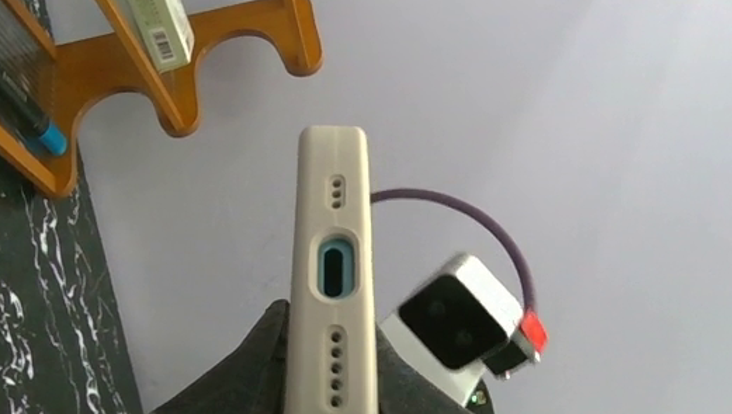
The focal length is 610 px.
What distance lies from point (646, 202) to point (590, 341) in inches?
7.42

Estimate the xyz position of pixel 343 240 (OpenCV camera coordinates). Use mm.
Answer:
(-4, 6, 104)

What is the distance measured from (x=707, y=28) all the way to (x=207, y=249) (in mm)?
674

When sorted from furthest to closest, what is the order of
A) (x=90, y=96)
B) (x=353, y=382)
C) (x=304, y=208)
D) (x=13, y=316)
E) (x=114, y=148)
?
(x=114, y=148)
(x=90, y=96)
(x=13, y=316)
(x=304, y=208)
(x=353, y=382)

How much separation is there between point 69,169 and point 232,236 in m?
0.227

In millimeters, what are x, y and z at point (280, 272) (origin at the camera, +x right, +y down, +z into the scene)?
(-111, 85, 770)

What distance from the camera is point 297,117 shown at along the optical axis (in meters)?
0.764

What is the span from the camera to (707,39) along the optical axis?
0.772 meters

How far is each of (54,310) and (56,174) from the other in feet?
0.443

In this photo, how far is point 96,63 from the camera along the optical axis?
64.8 cm

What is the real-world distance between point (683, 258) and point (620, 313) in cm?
10.4

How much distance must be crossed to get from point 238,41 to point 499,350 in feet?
1.963

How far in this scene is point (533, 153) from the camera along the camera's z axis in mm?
772

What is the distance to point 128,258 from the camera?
758 mm

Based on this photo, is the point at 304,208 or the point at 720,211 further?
the point at 720,211

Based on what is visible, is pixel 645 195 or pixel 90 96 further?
pixel 645 195

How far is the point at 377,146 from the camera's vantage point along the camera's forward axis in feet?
2.519

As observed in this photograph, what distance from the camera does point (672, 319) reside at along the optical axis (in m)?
0.786

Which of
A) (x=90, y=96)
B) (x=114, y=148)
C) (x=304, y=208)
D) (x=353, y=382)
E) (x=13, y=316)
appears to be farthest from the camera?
(x=114, y=148)

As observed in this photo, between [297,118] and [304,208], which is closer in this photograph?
[304,208]

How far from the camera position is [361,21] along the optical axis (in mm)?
763

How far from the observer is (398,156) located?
76.9 centimetres

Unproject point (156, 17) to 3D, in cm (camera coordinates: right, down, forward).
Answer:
(-18.4, -16.6, 53.2)
